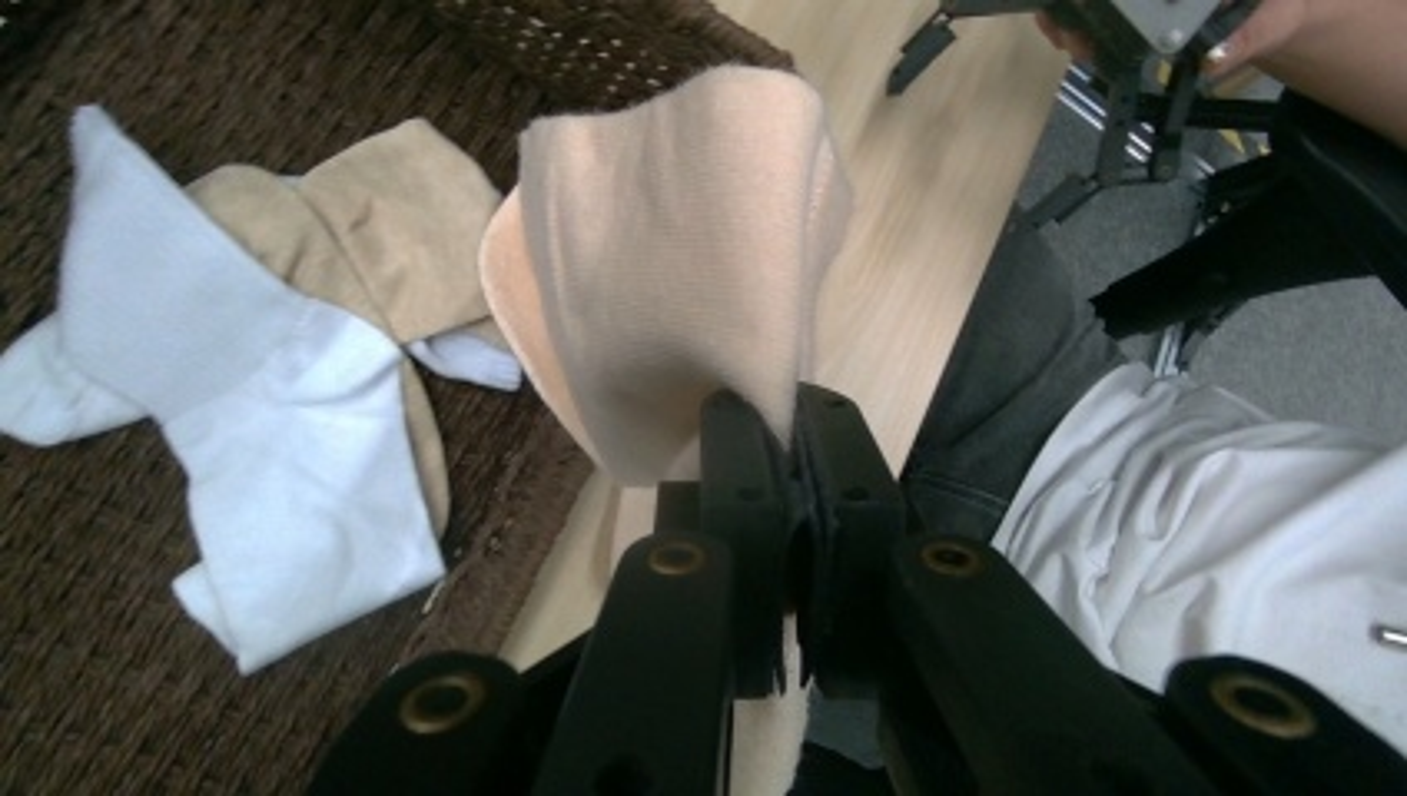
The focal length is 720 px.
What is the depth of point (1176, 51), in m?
0.297
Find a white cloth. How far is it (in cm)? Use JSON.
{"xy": [1202, 532], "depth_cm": 40.6}
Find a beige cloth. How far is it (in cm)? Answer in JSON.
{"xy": [662, 240], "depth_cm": 11.8}
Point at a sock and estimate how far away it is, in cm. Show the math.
Location: (257, 369)
Opposite edges: (137, 147), (356, 616)
Span in pixels = √((356 - 137)² + (616 - 147)²) = 518 px
Physical span ≈ 18.3 cm
Distance = focal length × physical span / span in pixels = 720 × 18.3 / 518 = 25.4 cm
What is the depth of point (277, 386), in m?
0.276
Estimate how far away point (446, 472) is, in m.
0.304
